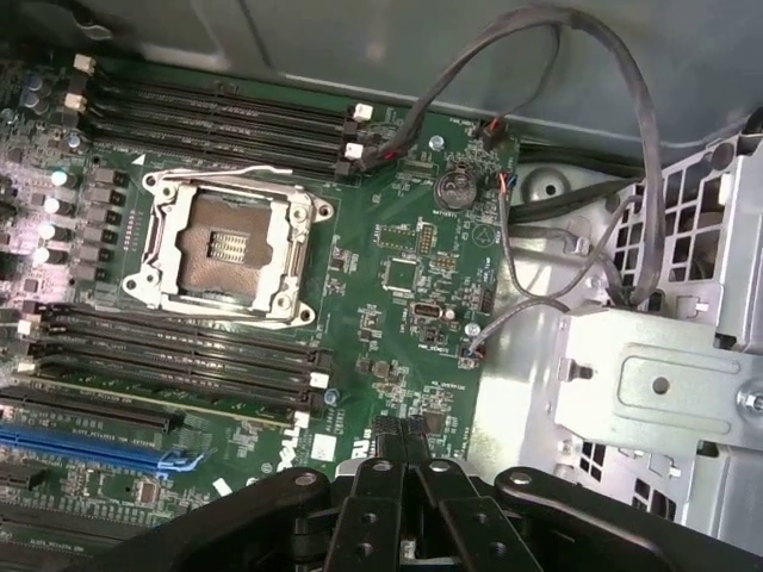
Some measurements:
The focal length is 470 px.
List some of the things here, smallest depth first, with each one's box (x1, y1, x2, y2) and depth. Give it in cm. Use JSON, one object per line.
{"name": "black cable bundle", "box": [358, 7, 665, 305], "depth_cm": 15.7}
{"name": "silver metal bracket", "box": [554, 309, 763, 458], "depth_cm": 16.8}
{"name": "black memory slot", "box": [51, 305, 331, 368], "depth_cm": 23.1}
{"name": "black memory slot", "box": [0, 386, 182, 433], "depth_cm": 23.7}
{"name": "blue expansion slot", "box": [0, 424, 204, 478], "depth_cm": 23.7}
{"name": "black memory slot", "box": [0, 504, 145, 545], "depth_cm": 24.3}
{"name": "black memory slot", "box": [49, 318, 310, 379], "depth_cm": 24.5}
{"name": "black memory slot", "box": [41, 347, 318, 411], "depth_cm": 24.5}
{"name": "silver CPU socket", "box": [122, 168, 334, 329], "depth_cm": 24.7}
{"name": "black memory slot", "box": [93, 123, 334, 178], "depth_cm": 24.7}
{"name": "black memory slot", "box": [92, 92, 343, 143], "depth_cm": 24.7}
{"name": "green computer motherboard", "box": [0, 55, 519, 554], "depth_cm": 24.9}
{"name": "black cable bundle", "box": [508, 179, 640, 225], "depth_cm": 26.2}

